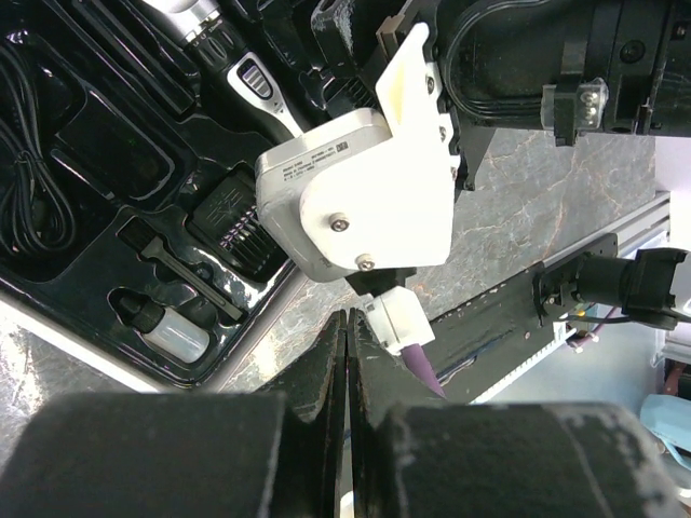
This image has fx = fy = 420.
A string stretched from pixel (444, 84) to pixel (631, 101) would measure 0.056 metres.
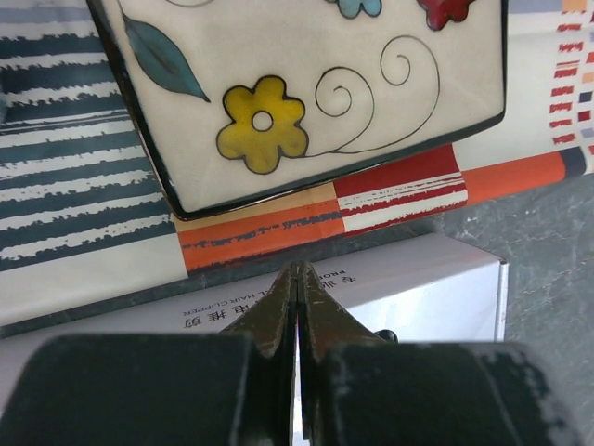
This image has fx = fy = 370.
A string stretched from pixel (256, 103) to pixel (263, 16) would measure 0.040 metres.
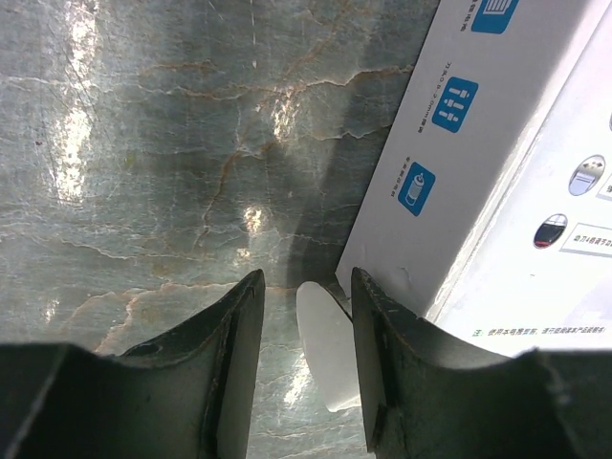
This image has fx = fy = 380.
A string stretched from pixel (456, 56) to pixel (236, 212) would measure 0.096 metres.
